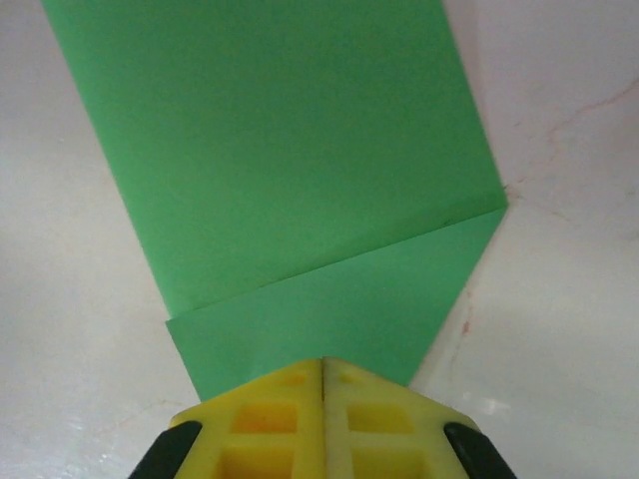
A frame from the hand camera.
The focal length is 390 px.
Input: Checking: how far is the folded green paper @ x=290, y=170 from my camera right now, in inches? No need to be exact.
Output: 4
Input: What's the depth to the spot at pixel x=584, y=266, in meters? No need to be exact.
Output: 0.09
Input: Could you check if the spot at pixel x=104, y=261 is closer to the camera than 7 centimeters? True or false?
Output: False.
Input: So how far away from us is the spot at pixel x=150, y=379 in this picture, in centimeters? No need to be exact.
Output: 14
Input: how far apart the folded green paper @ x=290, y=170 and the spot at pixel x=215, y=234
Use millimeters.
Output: 31
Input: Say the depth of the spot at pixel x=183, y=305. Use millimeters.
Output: 127
